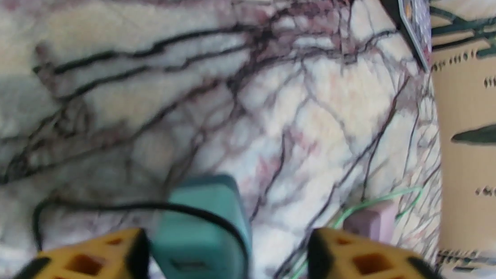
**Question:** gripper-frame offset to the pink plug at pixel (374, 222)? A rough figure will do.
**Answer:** right: 11 cm, down: 8 cm and forward: 6 cm

